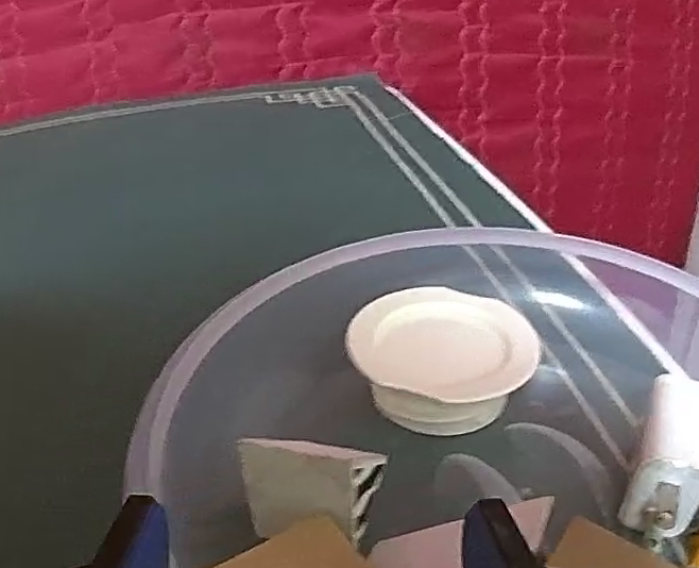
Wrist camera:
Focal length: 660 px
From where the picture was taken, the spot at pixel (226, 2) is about 621 millimeters away.
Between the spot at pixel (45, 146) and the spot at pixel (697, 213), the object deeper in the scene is the spot at pixel (697, 213).
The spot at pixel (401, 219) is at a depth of 361 millimeters.
